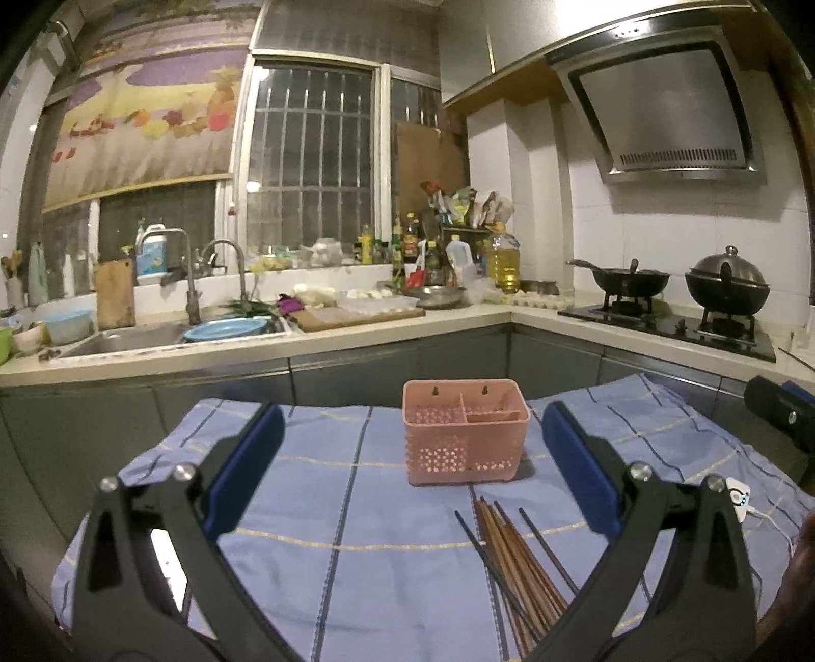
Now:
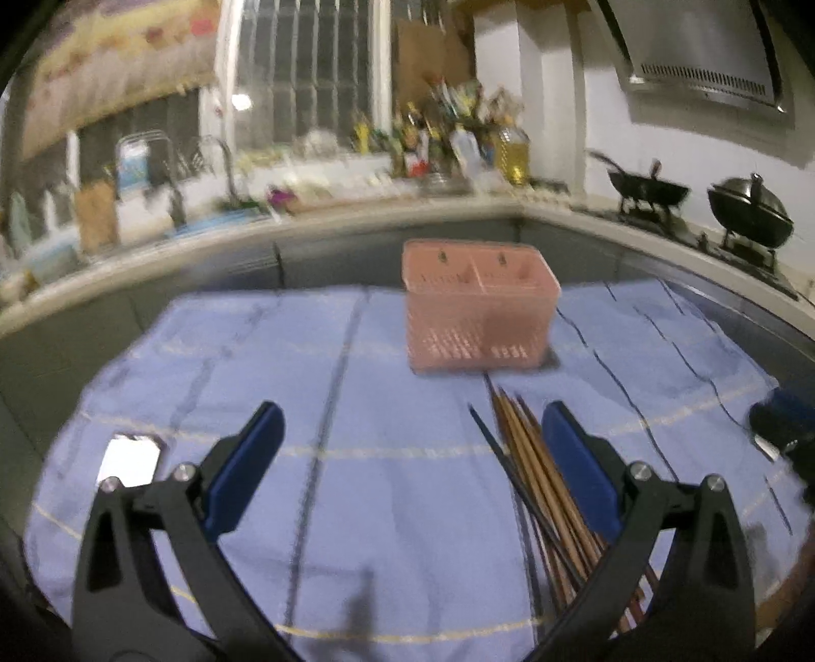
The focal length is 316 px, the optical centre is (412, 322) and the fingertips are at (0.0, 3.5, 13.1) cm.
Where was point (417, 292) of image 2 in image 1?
[413, 424]
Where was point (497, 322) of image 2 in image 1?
[478, 445]
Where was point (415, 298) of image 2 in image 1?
[411, 429]
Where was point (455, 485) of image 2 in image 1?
[443, 571]
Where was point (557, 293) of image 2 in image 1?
[527, 418]
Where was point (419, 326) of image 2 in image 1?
[415, 449]
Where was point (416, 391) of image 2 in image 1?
[413, 499]
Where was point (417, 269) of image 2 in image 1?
[414, 403]
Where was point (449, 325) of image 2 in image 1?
[438, 449]
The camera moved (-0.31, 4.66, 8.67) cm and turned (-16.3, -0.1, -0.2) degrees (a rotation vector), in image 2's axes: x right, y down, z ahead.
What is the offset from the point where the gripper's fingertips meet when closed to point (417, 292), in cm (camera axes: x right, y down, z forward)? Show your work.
In image 1: (413, 424)
Lens distortion: too large to triangulate
Estimated depth ≈ 29.7 cm
Right of the camera = (x − centre x) × depth ÷ focal length = (417 − 412) × 29.7 ÷ 316 = 0.5 cm
Down from the camera = (y − centre y) × depth ÷ focal length = (292 − 322) × 29.7 ÷ 316 = -2.8 cm
Offset = (right, down, depth) − fingertips = (0.5, -2.8, 29.7) − (0.0, 3.5, 13.1) = (0.5, -6.3, 16.6) cm
Is that point where the fingertips would close? no
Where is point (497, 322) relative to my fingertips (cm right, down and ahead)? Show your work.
In image 1: (478, 445)
Lens distortion: too large to triangulate
Estimated depth ≈ 31.2 cm
Right of the camera ≈ 8.6 cm
Down from the camera ≈ 0.0 cm
Offset = (right, down, depth) − fingertips = (8.6, 0.0, 31.2) − (0.0, 3.5, 13.1) = (8.6, -3.5, 18.1) cm
Is that point where the fingertips would close? no
